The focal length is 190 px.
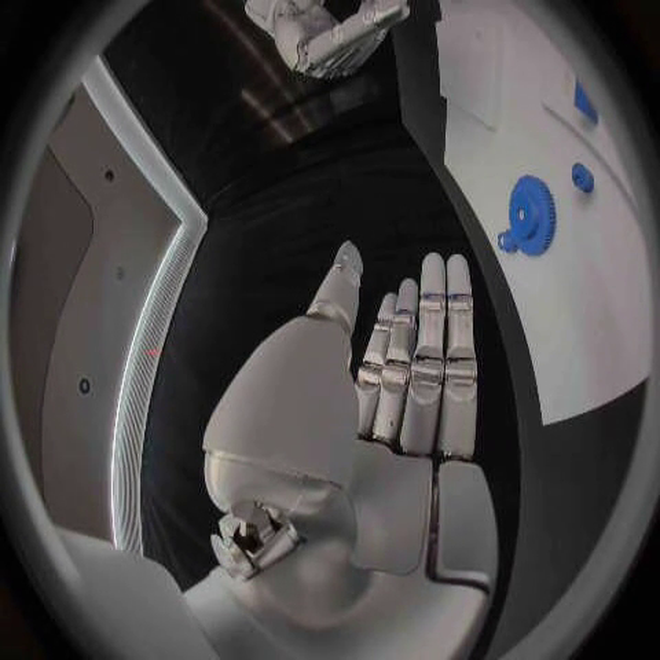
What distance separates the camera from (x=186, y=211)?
52.81 inches

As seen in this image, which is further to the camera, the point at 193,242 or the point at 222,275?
the point at 193,242

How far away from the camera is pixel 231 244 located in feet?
3.957

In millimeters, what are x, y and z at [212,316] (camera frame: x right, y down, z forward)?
(-760, -79, 1061)

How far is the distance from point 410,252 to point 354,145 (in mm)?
730

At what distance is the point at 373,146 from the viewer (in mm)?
901

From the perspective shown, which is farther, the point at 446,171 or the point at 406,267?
the point at 406,267

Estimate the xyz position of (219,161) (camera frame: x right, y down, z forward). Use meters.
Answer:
(-0.879, -1.075, 1.086)

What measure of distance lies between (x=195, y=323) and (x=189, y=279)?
0.522 meters

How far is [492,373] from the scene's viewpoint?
16.31 inches

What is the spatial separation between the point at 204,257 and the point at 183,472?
4.377ft

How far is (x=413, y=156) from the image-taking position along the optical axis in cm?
80.2

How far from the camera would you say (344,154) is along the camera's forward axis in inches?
38.78

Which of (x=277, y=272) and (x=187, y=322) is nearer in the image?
(x=277, y=272)

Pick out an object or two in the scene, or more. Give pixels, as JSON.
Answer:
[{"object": "gear", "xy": [528, 212]}]

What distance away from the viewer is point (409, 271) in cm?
65.6

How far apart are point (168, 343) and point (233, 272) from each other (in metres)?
0.854

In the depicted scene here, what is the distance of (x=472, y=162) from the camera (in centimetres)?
17.1
